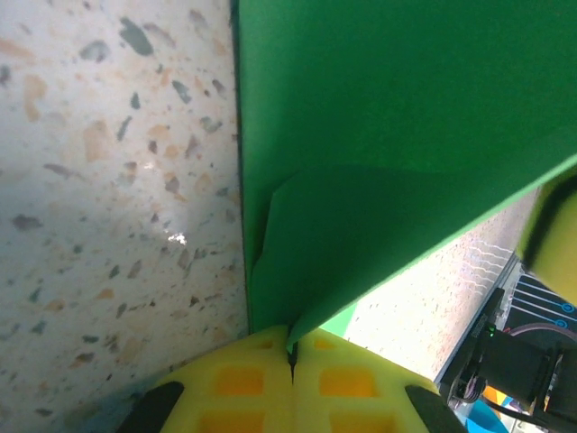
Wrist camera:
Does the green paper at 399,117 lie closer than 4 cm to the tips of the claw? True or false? False
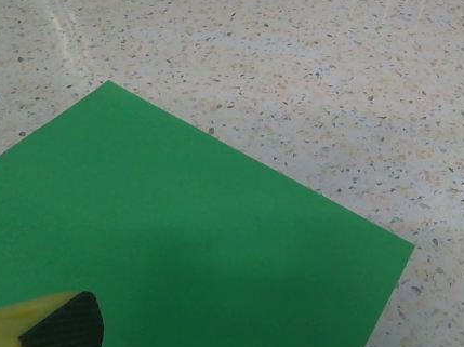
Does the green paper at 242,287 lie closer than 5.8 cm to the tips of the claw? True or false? False
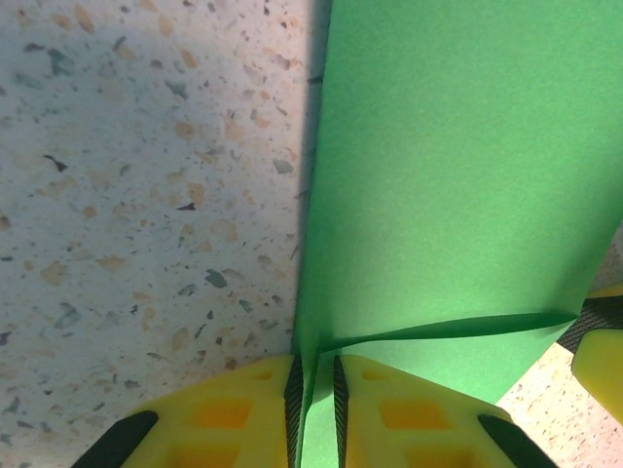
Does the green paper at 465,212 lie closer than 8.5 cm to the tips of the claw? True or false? True
